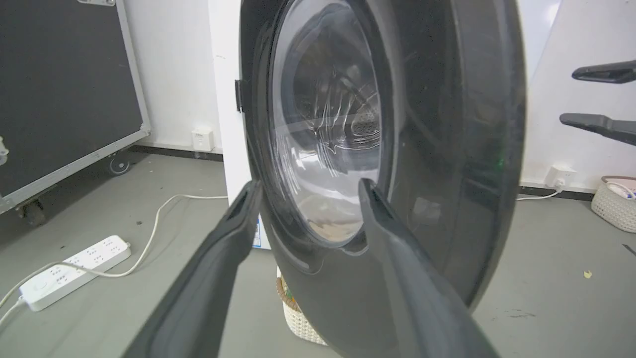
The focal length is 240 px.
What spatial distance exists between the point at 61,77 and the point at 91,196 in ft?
1.540

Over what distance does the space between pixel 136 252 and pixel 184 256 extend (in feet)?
0.495

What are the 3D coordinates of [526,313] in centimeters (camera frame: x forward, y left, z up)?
(60.2, -56.0, -36.9)

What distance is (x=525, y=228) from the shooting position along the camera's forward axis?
0.898m

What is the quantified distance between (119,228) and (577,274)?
1505mm

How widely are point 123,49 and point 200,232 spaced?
809 mm

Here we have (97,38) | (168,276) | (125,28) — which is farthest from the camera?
(125,28)

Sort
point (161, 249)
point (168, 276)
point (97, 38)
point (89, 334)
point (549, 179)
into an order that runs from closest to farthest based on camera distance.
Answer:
1. point (89, 334)
2. point (168, 276)
3. point (161, 249)
4. point (97, 38)
5. point (549, 179)

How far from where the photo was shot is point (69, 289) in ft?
1.936

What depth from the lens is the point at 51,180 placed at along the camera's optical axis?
755 mm

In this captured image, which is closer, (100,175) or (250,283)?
(250,283)

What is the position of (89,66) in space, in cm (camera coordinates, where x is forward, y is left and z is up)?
(81.9, 79.5, 37.8)

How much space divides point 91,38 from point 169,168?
586mm

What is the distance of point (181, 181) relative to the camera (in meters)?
1.071

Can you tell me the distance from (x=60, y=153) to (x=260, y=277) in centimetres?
79.2

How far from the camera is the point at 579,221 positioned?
94.9 centimetres

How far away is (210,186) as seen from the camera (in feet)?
3.419

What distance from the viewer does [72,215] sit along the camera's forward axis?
2.784 feet

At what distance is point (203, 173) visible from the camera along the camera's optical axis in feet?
3.739

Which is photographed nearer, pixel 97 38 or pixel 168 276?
pixel 168 276

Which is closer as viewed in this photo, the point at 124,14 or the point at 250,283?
the point at 250,283

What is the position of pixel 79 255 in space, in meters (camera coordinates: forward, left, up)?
(0.659, 0.668, -0.233)

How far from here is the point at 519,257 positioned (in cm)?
77.2
